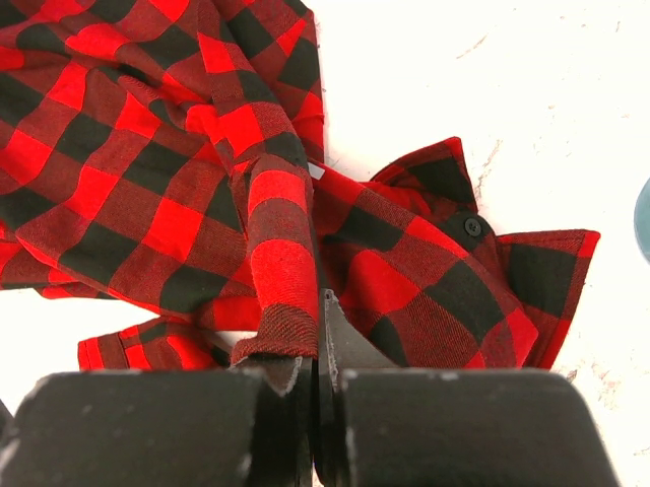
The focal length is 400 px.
The range from the camera to the shirt seen at [279, 264] is 0.132 meters.
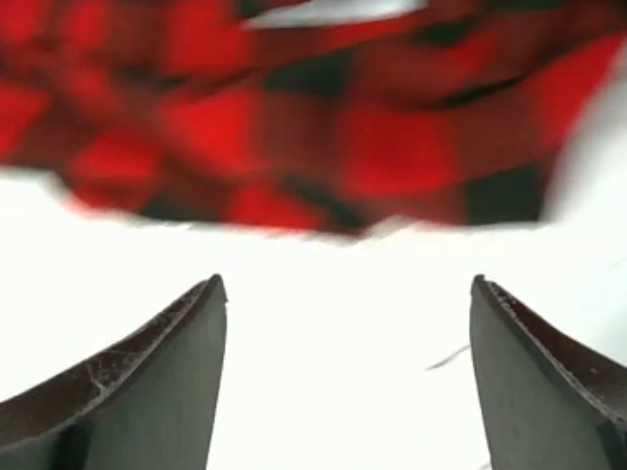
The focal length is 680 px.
The range from the camera to the point at [213, 236] is 0.346 meters.
